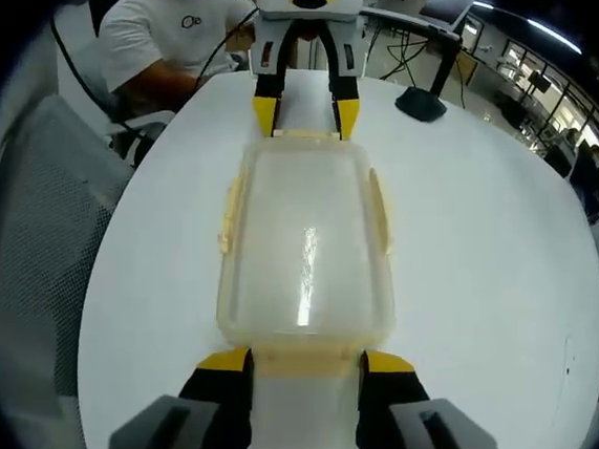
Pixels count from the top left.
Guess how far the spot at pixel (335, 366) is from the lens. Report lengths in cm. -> That's 10.4 centimeters.
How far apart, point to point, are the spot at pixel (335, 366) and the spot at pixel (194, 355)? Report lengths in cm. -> Looks like 9.0 centimeters.
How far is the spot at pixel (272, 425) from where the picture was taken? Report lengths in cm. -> The spot at pixel (272, 425) sits about 9.3 centimeters away.
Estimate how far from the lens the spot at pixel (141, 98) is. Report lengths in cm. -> The spot at pixel (141, 98) sits about 40.8 centimeters away.
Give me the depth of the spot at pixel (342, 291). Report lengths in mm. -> About 137 millimeters.
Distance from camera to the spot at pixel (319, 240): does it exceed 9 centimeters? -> Yes.
